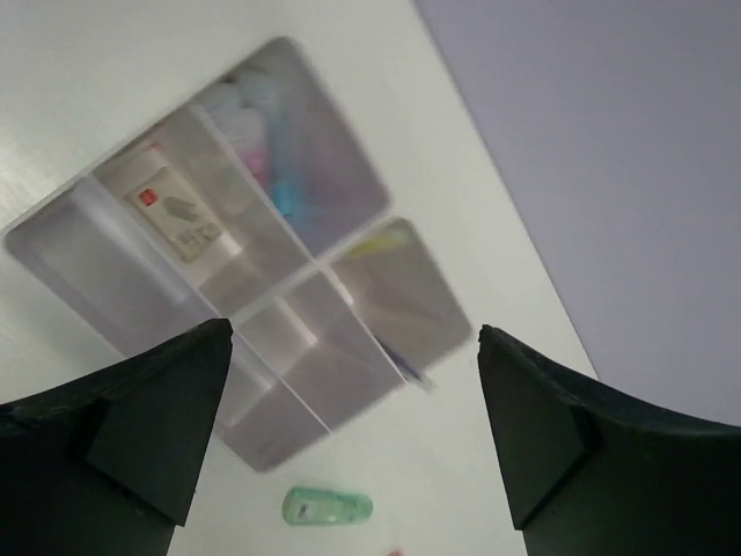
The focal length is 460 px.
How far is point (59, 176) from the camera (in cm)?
26.3
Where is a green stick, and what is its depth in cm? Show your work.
Location: (330, 505)
Edge pixels: (327, 488), (327, 526)
Size in pixels = 526 - 488 = 38 px
True size ~ 3.1 cm
Depth = focal length * true size / size in pixels = 460 * 3.1 / 38 = 37.5 cm
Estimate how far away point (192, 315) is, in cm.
30.5
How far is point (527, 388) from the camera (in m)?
0.102
